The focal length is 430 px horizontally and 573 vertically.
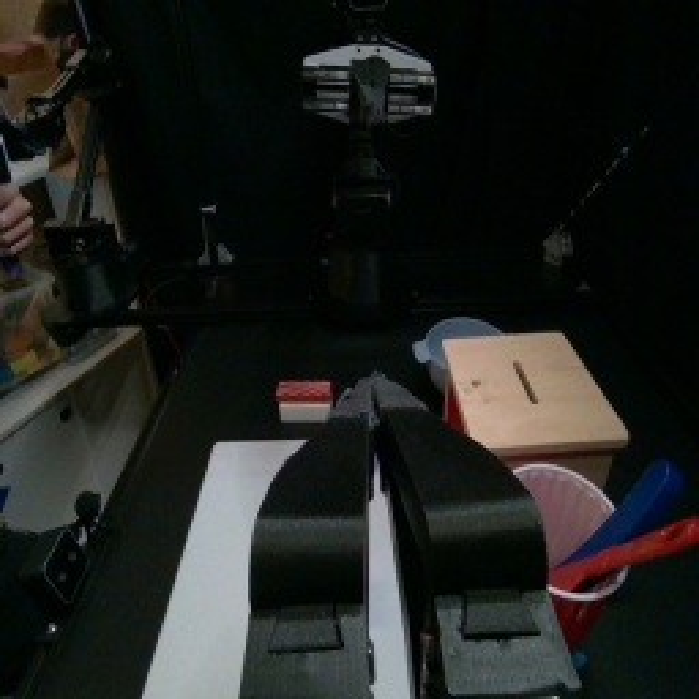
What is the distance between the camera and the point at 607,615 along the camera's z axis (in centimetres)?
39.5

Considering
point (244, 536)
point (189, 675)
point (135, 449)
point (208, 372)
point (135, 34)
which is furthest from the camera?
point (135, 34)

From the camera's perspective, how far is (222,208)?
939mm

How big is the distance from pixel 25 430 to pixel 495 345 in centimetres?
102.4

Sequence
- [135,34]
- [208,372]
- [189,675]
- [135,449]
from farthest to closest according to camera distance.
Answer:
[135,34]
[208,372]
[135,449]
[189,675]

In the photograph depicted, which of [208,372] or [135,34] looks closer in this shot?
[208,372]

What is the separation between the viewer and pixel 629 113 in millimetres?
716

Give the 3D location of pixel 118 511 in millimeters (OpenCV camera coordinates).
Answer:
(-262, 136, 476)

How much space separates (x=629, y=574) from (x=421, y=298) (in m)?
0.467

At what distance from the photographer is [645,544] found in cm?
26.7

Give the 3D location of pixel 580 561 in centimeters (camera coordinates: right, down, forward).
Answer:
(17.1, 11.9, 31.8)

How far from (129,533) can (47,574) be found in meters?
0.083

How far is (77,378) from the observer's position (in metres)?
1.014

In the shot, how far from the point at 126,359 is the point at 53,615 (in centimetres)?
91.0

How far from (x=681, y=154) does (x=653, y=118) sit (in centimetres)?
7.7

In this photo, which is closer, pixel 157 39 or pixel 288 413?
pixel 288 413

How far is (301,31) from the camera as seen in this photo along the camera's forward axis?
818 millimetres

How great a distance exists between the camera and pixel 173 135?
896 millimetres

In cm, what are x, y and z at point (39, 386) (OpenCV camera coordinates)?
(-73.0, 6.3, 98.6)

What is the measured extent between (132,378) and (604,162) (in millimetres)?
1247

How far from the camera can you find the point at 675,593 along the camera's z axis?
16.09 inches

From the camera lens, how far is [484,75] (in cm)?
84.6

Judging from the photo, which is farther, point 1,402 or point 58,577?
point 1,402
